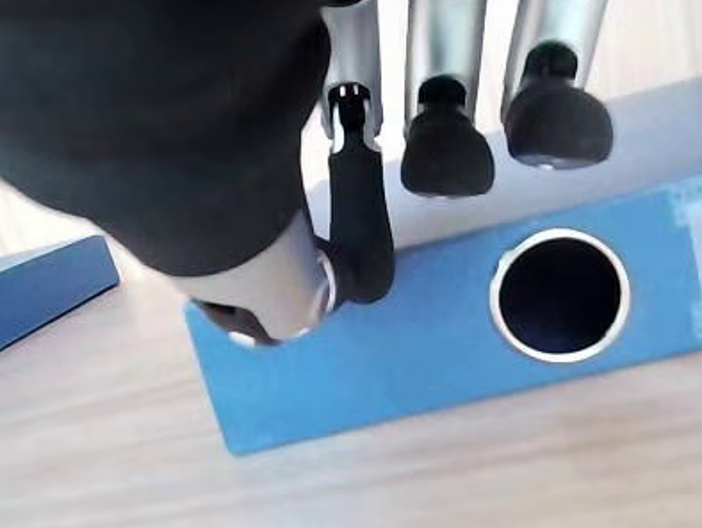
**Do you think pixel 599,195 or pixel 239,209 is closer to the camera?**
pixel 239,209

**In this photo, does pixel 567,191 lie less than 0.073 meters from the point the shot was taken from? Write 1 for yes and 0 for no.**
0

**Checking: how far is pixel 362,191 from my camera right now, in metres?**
0.131 meters

